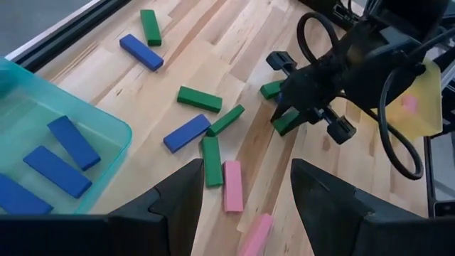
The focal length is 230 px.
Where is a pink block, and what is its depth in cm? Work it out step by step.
Location: (232, 170)
Endpoints: (233, 160), (233, 211)
Apparent size = 211 − 160 = 51 px
Physical size ≈ 7.4 cm
Distance from the camera = focal length × physical size ÷ apparent size = 230 × 7.4 ÷ 51 = 33.4 cm
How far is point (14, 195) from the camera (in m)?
0.25
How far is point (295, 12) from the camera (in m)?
0.61
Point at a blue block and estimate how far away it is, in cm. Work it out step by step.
Location: (41, 159)
Endpoints: (31, 152), (84, 190)
Apparent size = √((84 − 31)² + (190 − 152)²) = 65 px
Physical size ≈ 7.8 cm
Distance from the camera = focal length × physical size ÷ apparent size = 230 × 7.8 ÷ 65 = 27.6 cm
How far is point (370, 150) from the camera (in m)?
0.48
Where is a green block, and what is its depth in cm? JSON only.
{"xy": [229, 117], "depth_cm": 37.8}
